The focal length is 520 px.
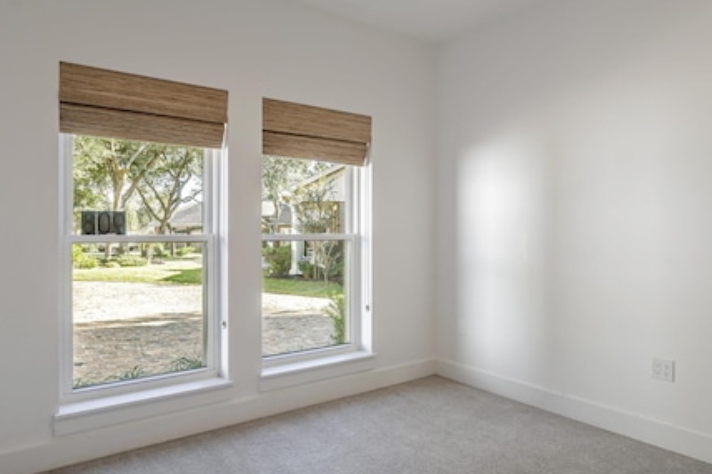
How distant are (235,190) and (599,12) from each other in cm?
261

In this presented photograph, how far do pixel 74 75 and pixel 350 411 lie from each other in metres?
2.66

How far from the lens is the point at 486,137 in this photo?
13.2 ft

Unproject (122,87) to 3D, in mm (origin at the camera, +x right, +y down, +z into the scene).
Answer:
(-1326, -852, 3021)

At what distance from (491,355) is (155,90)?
118 inches

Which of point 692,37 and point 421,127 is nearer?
point 692,37

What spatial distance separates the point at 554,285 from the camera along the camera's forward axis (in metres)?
3.54

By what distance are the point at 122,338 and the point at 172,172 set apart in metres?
1.07

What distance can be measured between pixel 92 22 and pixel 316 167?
1.71 metres

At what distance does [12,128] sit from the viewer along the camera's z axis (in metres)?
2.71

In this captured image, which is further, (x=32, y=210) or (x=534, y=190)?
(x=534, y=190)

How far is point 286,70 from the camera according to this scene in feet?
12.0

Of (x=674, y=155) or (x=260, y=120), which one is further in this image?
(x=260, y=120)

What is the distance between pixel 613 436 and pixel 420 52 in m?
3.25

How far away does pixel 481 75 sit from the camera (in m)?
4.07

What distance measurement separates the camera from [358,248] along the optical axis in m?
4.21

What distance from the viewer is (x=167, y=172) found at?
3.35m

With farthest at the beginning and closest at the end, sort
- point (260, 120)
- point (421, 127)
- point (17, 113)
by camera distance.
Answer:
point (421, 127) > point (260, 120) > point (17, 113)

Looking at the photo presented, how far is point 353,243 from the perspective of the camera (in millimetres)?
4200

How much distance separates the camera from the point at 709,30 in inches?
108

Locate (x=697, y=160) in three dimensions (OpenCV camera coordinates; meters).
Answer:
(1.90, -0.42, 2.79)

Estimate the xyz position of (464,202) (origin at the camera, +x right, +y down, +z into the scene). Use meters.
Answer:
(0.90, -0.29, 4.21)

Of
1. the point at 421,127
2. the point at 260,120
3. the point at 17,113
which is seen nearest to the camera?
the point at 17,113
